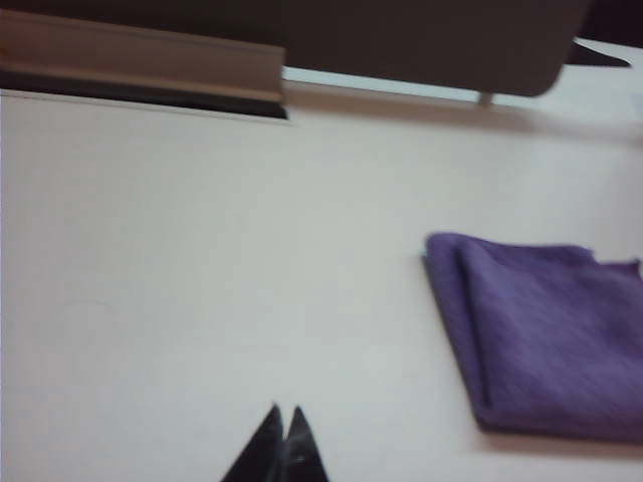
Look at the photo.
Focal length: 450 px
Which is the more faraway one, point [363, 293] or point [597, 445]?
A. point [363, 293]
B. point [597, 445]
A. point [363, 293]
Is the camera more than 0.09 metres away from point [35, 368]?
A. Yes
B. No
A. Yes
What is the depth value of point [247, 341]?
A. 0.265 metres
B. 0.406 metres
A. 0.265 metres
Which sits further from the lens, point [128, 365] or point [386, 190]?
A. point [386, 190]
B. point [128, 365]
A. point [386, 190]
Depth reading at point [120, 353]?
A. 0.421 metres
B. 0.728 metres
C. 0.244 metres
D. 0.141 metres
C. 0.244 metres
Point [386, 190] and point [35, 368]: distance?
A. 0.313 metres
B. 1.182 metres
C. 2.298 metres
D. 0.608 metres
A. 0.313 metres
